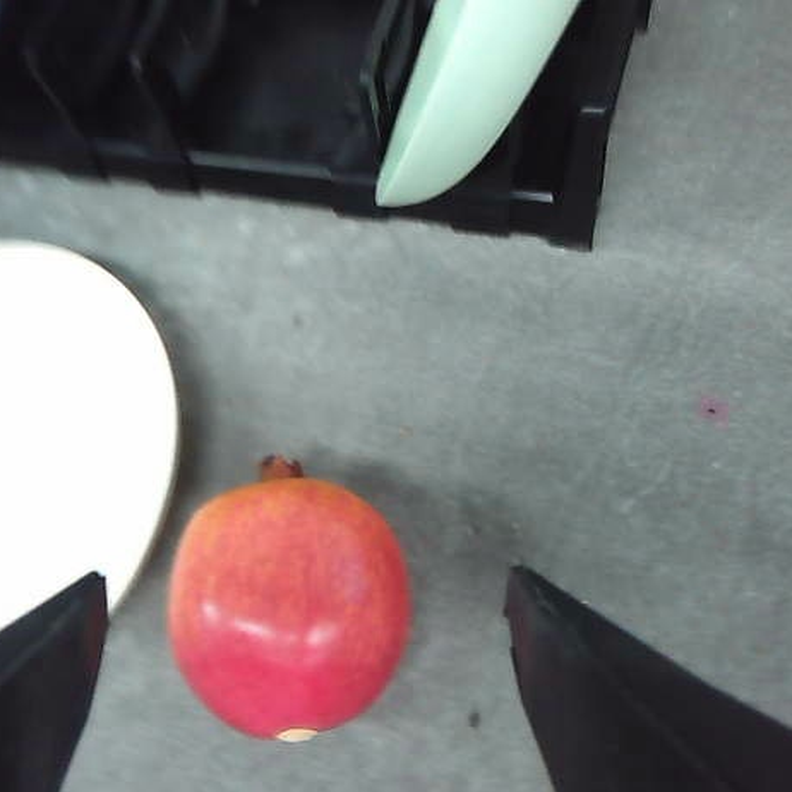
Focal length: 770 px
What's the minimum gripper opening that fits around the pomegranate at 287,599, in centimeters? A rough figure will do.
7 centimeters, roughly.
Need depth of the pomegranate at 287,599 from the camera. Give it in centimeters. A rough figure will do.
Estimated at 21 centimeters.
